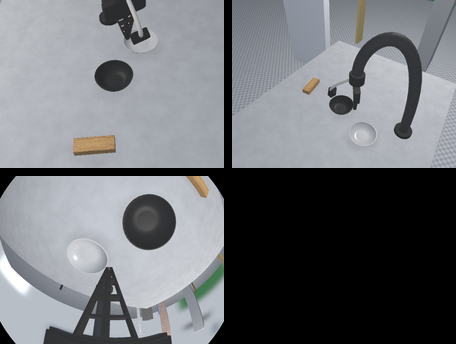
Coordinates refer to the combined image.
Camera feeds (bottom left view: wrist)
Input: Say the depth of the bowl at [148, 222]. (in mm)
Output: Approximately 180mm.
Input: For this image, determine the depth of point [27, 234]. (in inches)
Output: That's 8in.
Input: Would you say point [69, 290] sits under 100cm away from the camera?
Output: Nope
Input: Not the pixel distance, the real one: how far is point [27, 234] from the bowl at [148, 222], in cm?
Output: roughly 49cm
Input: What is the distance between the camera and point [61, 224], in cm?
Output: That's 20cm.
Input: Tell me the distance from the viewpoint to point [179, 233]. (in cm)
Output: I'd estimate 19cm.
